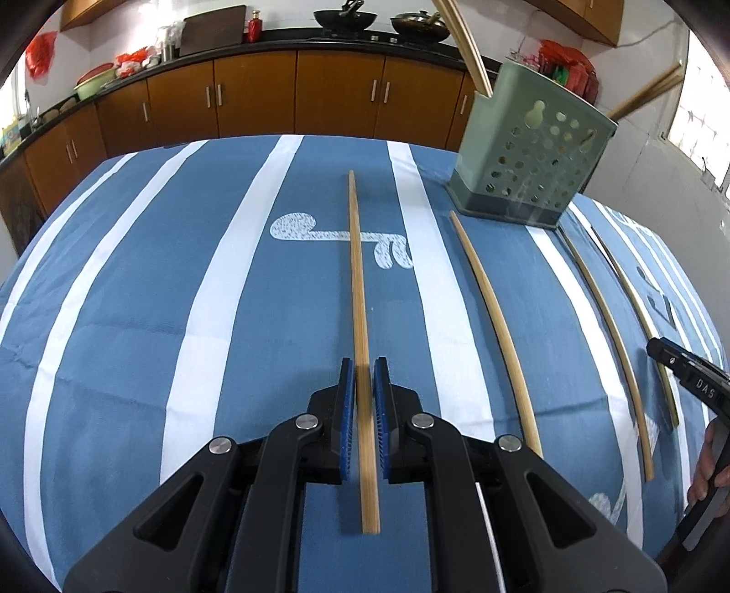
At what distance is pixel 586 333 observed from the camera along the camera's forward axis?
165 mm

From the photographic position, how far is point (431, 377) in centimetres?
13.4

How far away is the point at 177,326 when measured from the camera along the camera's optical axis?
0.131m

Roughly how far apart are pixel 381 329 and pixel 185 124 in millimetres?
1482

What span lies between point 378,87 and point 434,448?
1359mm

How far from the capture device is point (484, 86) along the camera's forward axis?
167 millimetres

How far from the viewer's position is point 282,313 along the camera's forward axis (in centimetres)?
14.7

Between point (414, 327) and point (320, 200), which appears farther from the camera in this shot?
point (320, 200)

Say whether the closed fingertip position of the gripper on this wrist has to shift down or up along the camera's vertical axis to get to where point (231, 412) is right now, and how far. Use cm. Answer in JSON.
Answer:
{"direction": "down", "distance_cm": 1.8}

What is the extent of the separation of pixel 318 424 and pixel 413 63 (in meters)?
1.380

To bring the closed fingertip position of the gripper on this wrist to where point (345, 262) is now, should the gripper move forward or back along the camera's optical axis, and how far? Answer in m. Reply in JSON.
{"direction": "forward", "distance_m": 0.047}

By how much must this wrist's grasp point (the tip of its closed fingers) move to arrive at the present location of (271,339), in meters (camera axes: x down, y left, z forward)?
(-0.013, 0.047, 0.006)

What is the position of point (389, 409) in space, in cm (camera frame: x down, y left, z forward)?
(3.5, -0.8, 8.3)

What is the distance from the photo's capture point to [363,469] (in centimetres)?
10.1

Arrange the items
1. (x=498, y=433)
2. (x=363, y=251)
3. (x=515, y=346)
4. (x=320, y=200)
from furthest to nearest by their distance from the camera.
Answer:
(x=320, y=200)
(x=363, y=251)
(x=515, y=346)
(x=498, y=433)

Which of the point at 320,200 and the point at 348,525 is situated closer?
the point at 348,525

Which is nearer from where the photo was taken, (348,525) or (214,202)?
(348,525)

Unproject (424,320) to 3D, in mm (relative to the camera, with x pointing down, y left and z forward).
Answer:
(14, -34, 156)

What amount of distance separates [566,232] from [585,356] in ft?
0.577

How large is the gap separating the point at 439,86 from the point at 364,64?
1.187 feet

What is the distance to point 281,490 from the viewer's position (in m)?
0.049

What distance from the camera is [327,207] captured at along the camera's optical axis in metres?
0.214

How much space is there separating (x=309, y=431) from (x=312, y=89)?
52.63 inches

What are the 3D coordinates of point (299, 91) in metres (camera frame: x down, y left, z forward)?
(-0.910, 0.288, 0.983)

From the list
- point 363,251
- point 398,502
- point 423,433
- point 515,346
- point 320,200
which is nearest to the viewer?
point 423,433

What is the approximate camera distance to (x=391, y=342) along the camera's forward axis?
145 mm

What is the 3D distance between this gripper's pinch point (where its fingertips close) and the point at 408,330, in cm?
3.5
